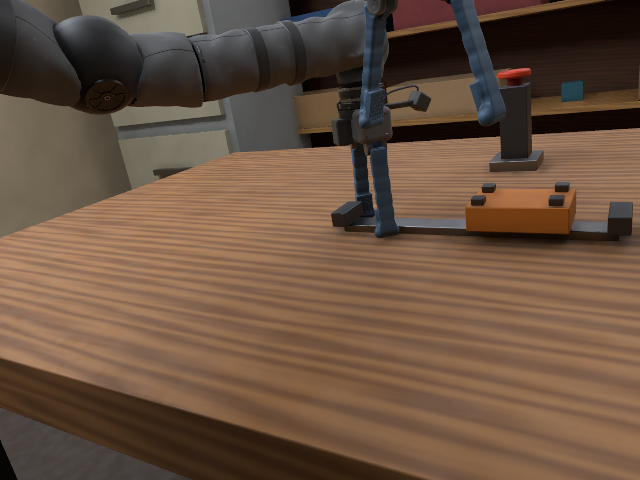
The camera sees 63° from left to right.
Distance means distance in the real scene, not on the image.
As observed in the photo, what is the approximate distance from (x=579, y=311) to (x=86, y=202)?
4195mm

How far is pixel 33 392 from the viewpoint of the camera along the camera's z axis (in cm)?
55.6

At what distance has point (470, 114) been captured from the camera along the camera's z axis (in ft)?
11.04

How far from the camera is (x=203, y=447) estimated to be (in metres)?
0.43

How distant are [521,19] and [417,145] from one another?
270.7cm

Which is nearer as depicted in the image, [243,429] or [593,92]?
[243,429]

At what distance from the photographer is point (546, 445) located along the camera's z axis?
0.33 meters

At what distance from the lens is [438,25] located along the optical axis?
322.7 cm

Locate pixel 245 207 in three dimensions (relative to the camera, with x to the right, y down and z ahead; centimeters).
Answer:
(-14.6, -6.4, 101.5)

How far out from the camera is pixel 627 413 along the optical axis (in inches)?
13.58

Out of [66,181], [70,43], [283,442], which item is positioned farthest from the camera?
[66,181]

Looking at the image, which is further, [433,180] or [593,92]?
[593,92]

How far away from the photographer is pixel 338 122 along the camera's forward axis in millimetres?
708

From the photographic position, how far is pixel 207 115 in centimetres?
340.1

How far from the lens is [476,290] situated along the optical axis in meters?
0.54

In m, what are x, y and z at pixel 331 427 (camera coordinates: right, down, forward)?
(0.008, 0.136, 0.377)

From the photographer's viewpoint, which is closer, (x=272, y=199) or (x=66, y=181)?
(x=272, y=199)

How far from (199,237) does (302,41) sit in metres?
0.39

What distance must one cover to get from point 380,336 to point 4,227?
3.81 m

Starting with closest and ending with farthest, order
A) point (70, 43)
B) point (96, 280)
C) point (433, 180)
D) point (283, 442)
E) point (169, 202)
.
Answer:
point (283, 442), point (70, 43), point (96, 280), point (433, 180), point (169, 202)

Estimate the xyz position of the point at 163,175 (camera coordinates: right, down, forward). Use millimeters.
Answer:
(-1148, -473, 3810)

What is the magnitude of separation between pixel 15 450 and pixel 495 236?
1.75 metres

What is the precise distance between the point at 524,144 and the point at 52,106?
380.2 cm
